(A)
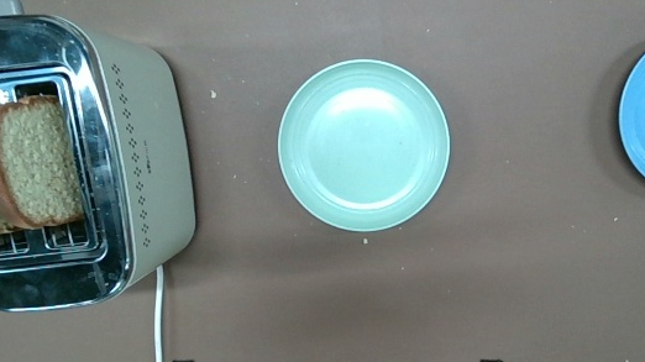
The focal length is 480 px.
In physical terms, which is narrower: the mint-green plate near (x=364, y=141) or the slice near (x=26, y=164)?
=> slice
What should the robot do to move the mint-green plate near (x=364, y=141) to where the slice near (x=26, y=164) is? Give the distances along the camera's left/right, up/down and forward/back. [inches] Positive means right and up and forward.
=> -10.4, -1.5, -7.8
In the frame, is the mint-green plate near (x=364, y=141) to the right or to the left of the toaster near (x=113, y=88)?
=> right
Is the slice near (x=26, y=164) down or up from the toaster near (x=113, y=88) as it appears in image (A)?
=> down
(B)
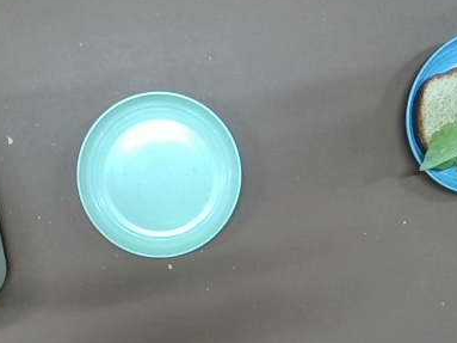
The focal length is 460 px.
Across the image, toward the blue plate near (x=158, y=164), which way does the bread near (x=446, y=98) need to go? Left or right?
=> left
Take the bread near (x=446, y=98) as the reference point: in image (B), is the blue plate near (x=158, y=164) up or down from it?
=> down
